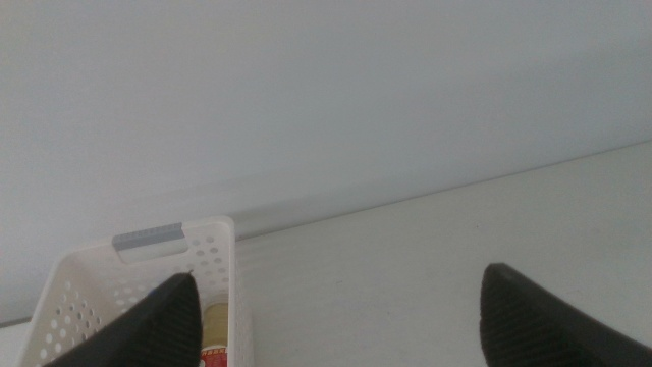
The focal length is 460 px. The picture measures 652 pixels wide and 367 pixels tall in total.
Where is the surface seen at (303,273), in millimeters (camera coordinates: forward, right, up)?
(598, -36, -114)

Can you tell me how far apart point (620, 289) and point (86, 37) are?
0.621 metres

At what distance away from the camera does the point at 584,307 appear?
0.506 meters

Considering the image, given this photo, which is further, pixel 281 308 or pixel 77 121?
pixel 281 308

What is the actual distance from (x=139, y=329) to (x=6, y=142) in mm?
519

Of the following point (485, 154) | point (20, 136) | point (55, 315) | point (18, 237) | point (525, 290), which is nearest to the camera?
point (525, 290)

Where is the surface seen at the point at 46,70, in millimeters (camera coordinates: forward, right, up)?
(460, -283, 114)

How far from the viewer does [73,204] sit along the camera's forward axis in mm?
565

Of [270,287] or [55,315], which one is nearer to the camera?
[55,315]

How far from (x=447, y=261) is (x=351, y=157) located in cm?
18.3

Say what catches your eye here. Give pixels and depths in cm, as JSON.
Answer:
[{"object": "tea bottle", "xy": [217, 325], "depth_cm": 51.7}]

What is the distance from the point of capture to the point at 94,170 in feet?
1.777

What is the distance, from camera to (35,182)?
1.751 feet

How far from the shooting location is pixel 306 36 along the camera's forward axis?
1.644 ft

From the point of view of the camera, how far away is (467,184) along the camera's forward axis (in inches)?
27.43

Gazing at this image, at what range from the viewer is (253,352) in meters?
0.523

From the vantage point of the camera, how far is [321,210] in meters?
0.672

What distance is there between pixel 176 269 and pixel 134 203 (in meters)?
0.127
